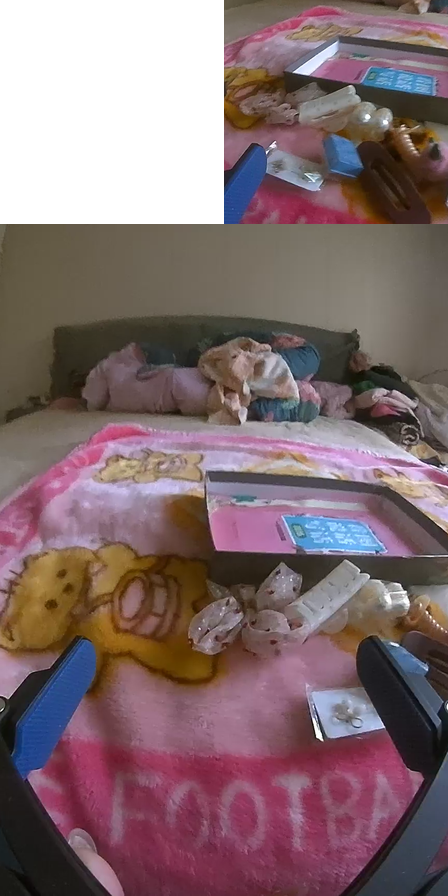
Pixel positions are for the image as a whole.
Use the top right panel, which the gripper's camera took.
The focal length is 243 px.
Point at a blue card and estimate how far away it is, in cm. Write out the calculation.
Position in the image: (399, 81)
Edge pixels: (364, 75), (436, 86)
Size in pixels = sqrt((436 - 364)**2 + (86 - 75)**2) = 73 px
Real size ~ 12.6 cm
Depth = focal length * real size / size in pixels = 243 * 12.6 / 73 = 41.9 cm
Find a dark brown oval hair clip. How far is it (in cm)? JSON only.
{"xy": [395, 191], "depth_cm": 19.3}
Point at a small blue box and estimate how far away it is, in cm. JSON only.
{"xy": [344, 158], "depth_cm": 21.1}
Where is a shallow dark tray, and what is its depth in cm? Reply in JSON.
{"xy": [447, 110], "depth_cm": 29.1}
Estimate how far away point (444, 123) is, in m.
0.299
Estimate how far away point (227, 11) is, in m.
1.220
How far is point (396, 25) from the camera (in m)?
0.752
